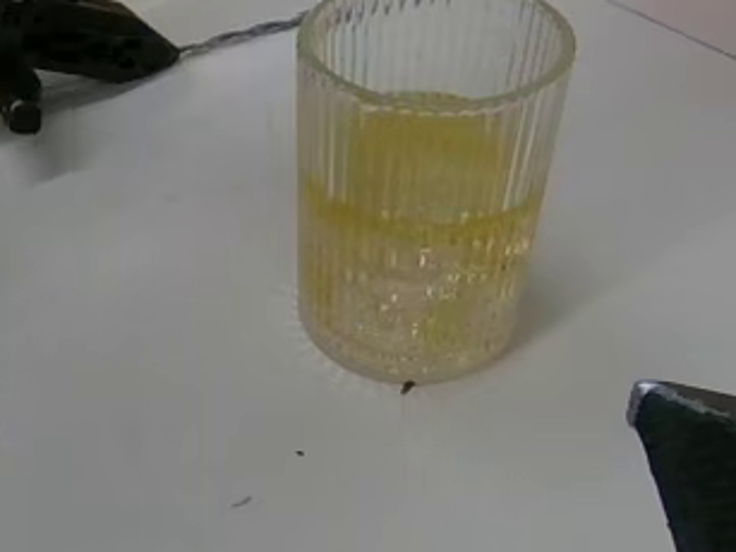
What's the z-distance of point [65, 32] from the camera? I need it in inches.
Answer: 14.4 in
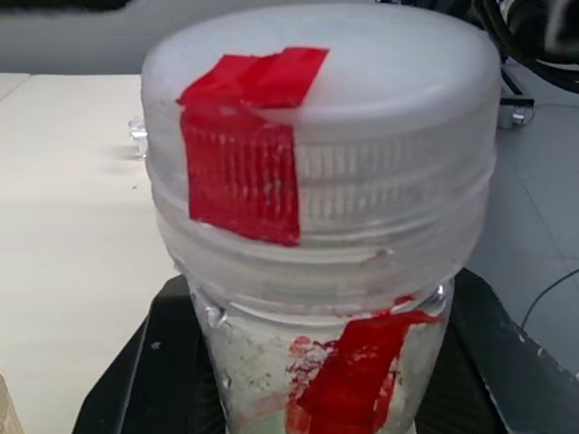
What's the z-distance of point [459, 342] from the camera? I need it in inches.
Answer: 2.5 in
